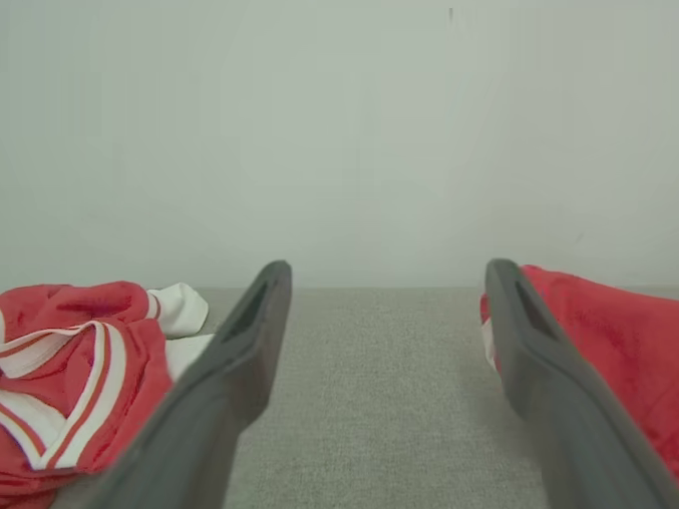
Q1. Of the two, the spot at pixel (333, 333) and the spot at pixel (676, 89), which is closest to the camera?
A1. spot at pixel (333, 333)

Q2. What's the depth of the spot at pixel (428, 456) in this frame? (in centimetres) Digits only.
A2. 25.9

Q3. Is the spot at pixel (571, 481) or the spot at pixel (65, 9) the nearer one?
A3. spot at pixel (571, 481)

